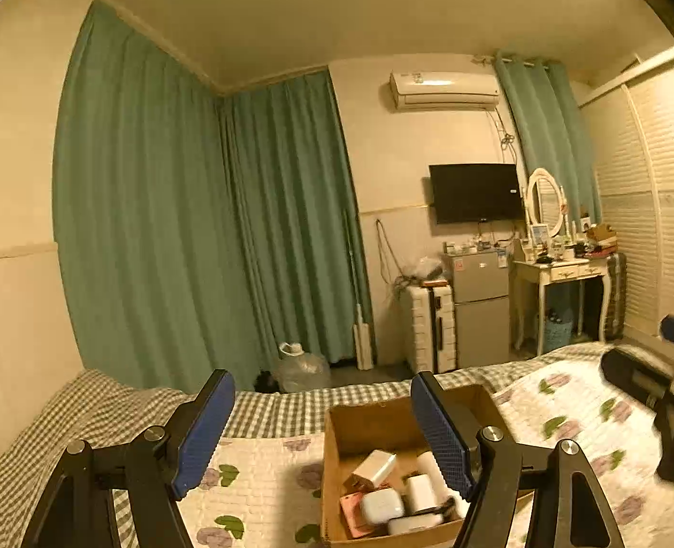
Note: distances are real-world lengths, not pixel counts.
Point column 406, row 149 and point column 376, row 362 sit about 1.673 meters from each other.
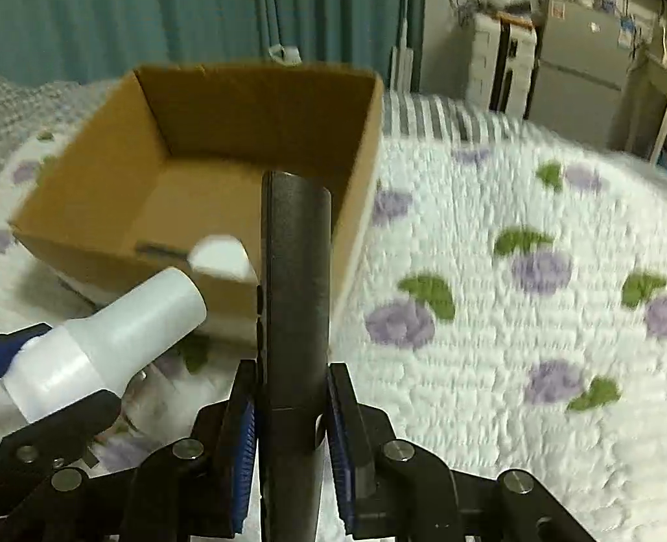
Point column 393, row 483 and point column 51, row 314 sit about 0.326 meters from each other.
